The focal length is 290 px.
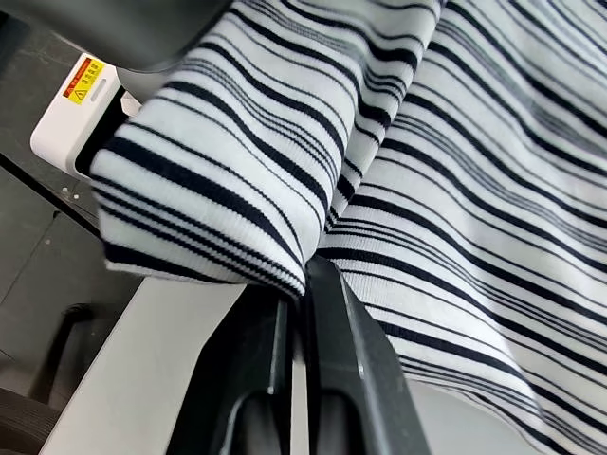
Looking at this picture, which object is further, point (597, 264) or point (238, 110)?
point (597, 264)

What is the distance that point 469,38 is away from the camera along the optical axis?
0.109 m

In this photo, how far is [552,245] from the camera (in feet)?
0.375

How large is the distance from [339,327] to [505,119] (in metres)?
0.113

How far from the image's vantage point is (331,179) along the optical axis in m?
0.089

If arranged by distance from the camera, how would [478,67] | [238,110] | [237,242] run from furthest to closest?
[478,67], [238,110], [237,242]

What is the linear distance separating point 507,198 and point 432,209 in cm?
3.5

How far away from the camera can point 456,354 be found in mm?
100

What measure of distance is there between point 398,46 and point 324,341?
0.347ft

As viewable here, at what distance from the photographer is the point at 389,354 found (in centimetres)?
6.2

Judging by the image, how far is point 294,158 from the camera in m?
0.082

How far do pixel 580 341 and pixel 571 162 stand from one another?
72mm

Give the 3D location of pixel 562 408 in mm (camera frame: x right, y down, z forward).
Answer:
(102, 63, 110)

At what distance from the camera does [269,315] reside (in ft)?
0.205

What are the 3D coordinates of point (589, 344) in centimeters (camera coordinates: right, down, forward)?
(11.2, 3.9, 11.0)

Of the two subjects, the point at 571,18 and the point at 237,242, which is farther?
the point at 571,18

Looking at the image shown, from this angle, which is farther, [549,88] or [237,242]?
[549,88]

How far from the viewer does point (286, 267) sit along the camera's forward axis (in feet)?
0.217

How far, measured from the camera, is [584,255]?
0.383ft

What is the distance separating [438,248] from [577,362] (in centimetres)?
7.2

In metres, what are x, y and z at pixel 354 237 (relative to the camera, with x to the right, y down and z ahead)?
(0.019, -0.003, 0.102)

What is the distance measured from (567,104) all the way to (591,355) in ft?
0.332

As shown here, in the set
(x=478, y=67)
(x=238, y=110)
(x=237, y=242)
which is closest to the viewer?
(x=237, y=242)
